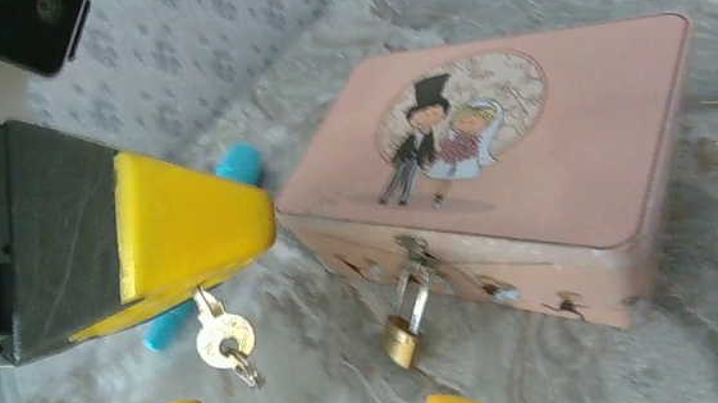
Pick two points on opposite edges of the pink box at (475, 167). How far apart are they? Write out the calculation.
Real size: about 18.7 cm
Edge pixels: (456, 294), (496, 40)
Apparent size = sqrt((496 - 456)^2 + (294 - 40)^2) = 257 px
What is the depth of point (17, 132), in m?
0.12
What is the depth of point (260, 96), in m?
0.69
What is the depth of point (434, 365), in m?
0.34
